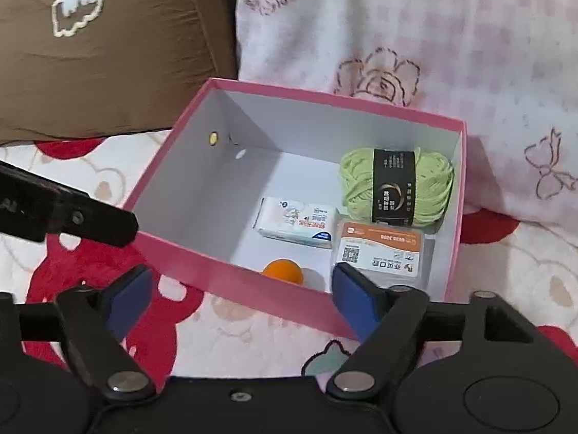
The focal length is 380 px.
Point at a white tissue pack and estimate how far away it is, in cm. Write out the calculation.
Position in the image: (296, 220)
Opposite edges: (257, 216), (334, 229)
Size in pixels = √((334 − 257)² + (229 − 216)²) = 78 px
Real size ≈ 8.2 cm
Depth = focal length × real size ÷ size in pixels = 380 × 8.2 ÷ 78 = 39.9 cm
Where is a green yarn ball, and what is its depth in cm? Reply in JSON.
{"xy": [396, 185], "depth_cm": 34.4}
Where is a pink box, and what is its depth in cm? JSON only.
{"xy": [232, 274], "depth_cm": 29.9}
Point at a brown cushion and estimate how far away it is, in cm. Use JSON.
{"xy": [87, 44], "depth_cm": 48.7}
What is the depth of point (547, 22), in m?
0.245
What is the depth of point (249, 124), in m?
0.460
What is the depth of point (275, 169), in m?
0.466
